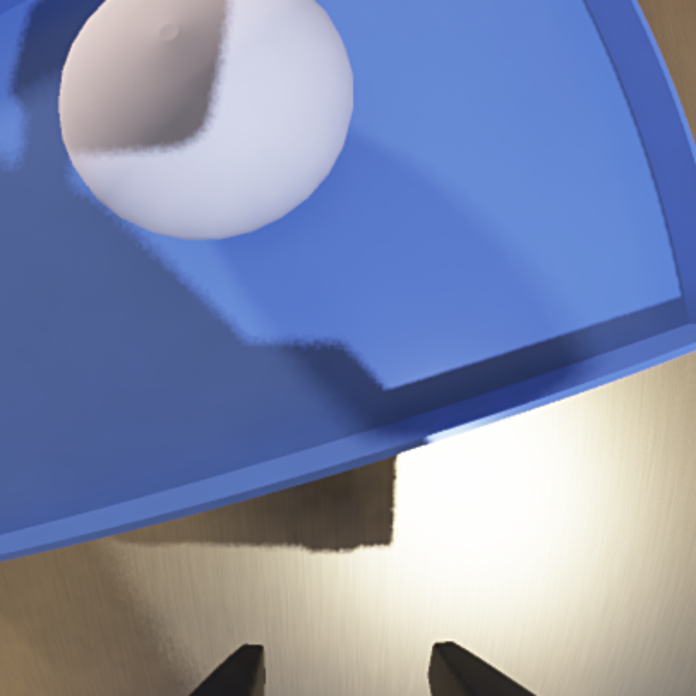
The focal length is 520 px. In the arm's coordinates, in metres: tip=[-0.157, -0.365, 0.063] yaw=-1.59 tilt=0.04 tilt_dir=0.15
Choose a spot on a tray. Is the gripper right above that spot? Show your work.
Tray: pixel (276, 342)
Spot straight below the gripper: (339, 567)
Offset right in the image ≈ -0.019 m
Offset up in the image ≈ 0.074 m
Image right, in the arm's axes = (cos(yaw), sin(yaw)) = (cos(-1.59), sin(-1.59)) = (-0.019, -1.000)
Image up, in the arm's axes = (-sin(yaw), cos(yaw)) = (1.000, -0.019)
Move = offset right * image right + offset up * image up = -0.019 * (-0.019, -1.000) + 0.074 * (1.000, -0.019) = (0.074, 0.018) m
Target = tip + move = (-0.157, -0.365) + (0.074, 0.018) = (-0.083, -0.347) m
Length of the move = sqrt(0.074^2 + 0.018^2) = 0.076 m
Lined up (within 0.02 m)? 0.076 >= 0.02, so no
